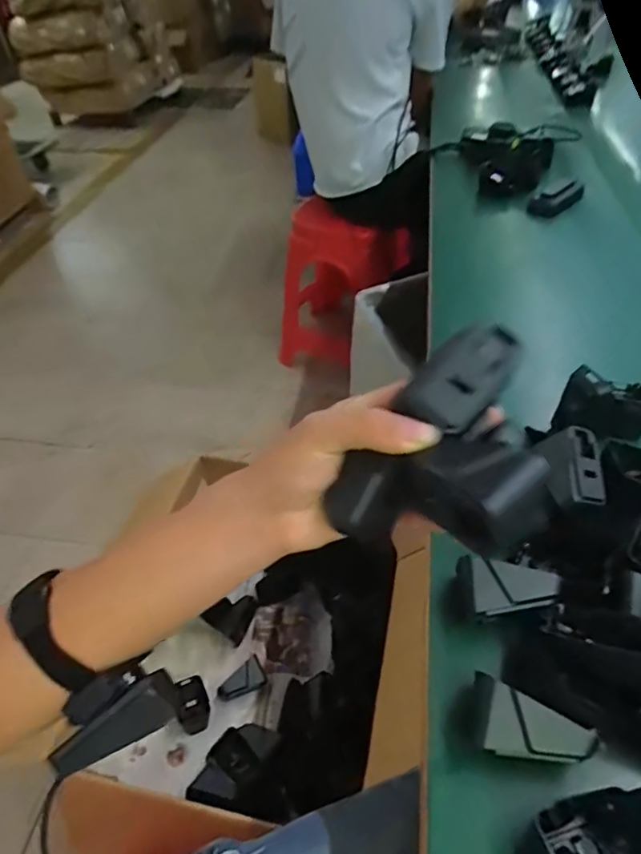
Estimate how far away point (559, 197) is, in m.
0.869
